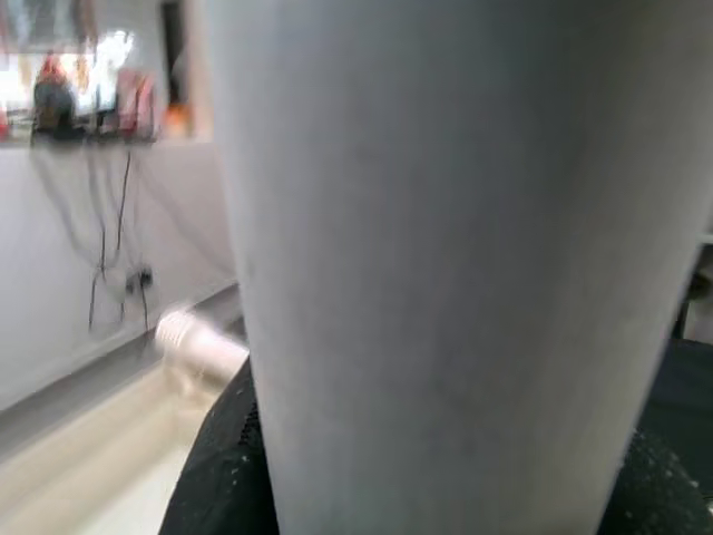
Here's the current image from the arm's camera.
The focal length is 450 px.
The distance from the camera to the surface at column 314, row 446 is 6 cm.
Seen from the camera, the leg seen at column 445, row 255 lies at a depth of 5 cm.
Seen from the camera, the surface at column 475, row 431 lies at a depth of 5 cm.
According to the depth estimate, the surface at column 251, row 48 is 5 cm from the camera.
